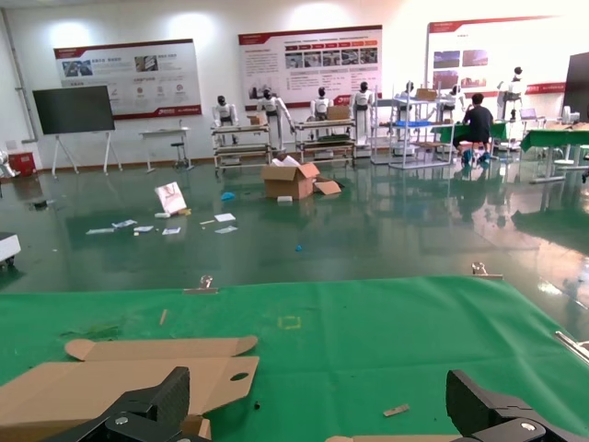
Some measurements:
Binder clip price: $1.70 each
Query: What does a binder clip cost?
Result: $1.70 each
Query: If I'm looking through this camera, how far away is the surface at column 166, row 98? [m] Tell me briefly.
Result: 6.34 metres, roughly.
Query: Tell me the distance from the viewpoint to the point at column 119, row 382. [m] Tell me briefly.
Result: Somewhere near 0.47 metres.
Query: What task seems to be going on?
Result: A two-armed robot seems to be working with cardboard at a cloth-covered table.
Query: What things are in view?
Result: Cardboard boxes, green cloth, clips, wall posters, screen, robots, tables, seated person, scattered litter
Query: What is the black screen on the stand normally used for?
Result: It is normally used for displaying images, videos or presentations.
